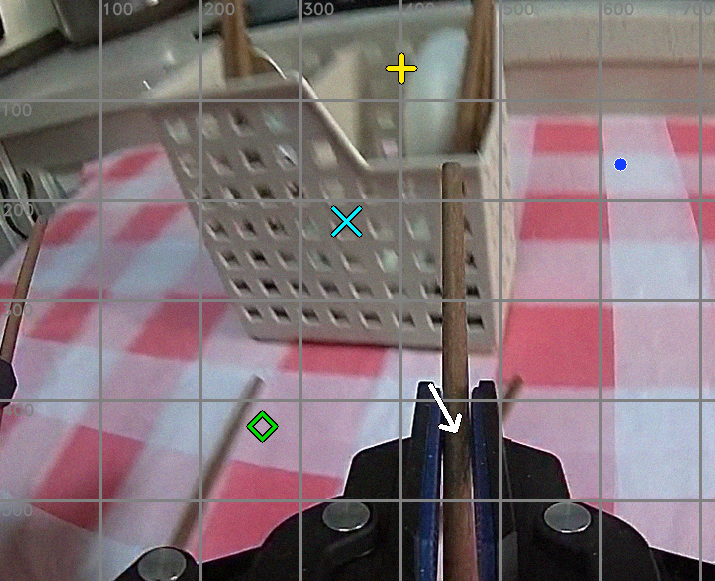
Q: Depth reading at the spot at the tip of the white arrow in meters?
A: 0.122 metres.
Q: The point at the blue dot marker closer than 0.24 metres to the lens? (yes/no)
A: No.
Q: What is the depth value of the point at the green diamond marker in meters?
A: 0.279 metres.
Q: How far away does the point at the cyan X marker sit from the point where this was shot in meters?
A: 0.252 metres.
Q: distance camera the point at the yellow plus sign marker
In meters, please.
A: 0.275 metres.
